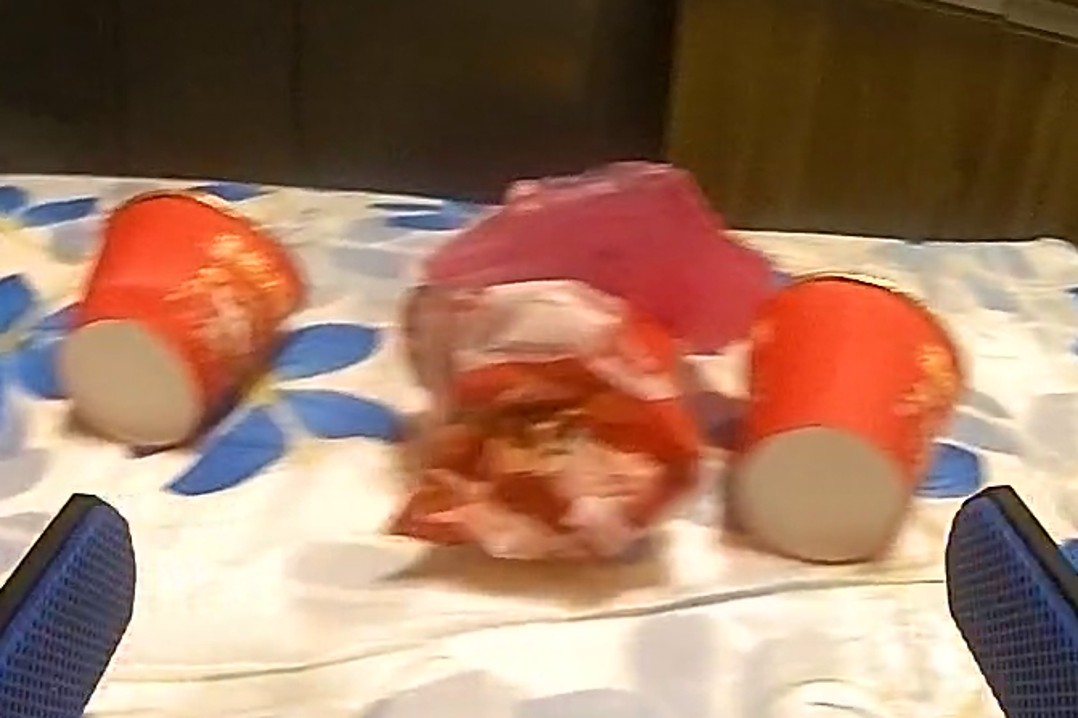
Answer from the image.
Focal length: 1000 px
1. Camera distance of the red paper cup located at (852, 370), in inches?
In camera coordinates, the red paper cup located at (852, 370) has a depth of 11 in.
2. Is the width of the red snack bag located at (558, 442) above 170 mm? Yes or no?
no
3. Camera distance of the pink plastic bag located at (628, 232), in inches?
In camera coordinates, the pink plastic bag located at (628, 232) has a depth of 12 in.
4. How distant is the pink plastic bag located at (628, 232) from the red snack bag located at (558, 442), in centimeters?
As the crow flies, the red snack bag located at (558, 442) to the pink plastic bag located at (628, 232) is 8 cm.
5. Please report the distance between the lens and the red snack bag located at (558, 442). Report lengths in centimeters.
The range from the camera to the red snack bag located at (558, 442) is 26 cm.
